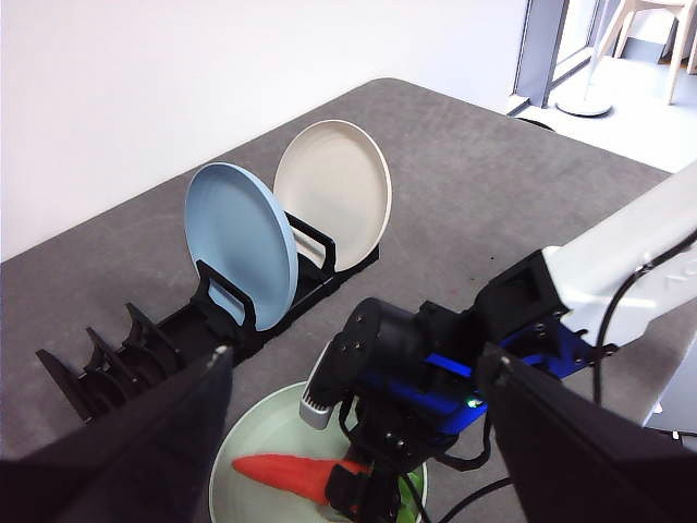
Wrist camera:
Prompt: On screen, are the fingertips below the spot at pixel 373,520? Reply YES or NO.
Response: NO.

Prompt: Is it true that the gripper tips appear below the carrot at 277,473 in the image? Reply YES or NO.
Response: NO.

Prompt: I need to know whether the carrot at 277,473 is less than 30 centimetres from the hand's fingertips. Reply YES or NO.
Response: NO.

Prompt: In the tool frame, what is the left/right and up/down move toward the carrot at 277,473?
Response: Left 7.5 centimetres; down 27.9 centimetres.

